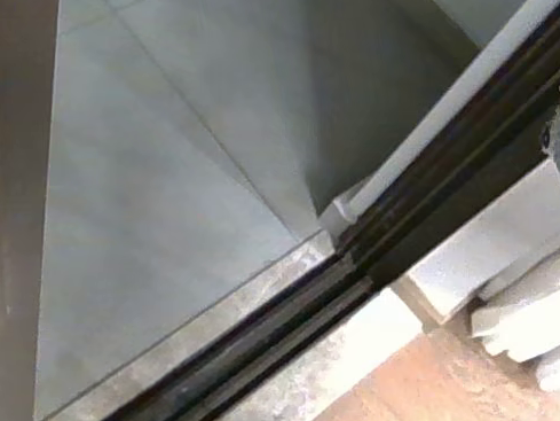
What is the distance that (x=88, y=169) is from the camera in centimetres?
126.7

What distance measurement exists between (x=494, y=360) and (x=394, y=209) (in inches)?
13.74

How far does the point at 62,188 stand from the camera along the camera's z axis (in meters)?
1.24

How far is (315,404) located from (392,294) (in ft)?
0.77

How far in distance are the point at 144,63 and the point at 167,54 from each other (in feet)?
0.17

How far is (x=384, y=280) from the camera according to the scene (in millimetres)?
1290

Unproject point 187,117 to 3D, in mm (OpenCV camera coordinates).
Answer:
(-176, -174, 1365)

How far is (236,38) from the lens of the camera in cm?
146.8

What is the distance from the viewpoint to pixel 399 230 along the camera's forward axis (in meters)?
1.20

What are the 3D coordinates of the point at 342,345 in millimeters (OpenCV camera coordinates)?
(96, 217, 1249)

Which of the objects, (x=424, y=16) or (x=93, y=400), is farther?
(x=424, y=16)

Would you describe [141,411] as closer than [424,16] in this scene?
Yes

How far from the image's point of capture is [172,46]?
1415 millimetres

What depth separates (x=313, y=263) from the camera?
1.33m

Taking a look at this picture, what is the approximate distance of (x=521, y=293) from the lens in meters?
1.18

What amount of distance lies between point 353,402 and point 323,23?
76.5cm

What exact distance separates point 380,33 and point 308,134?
1.040 ft

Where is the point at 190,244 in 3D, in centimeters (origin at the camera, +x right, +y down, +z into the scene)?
(-15.8, 5.6, 127.4)

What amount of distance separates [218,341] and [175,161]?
1.077ft

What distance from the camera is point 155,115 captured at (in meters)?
1.35
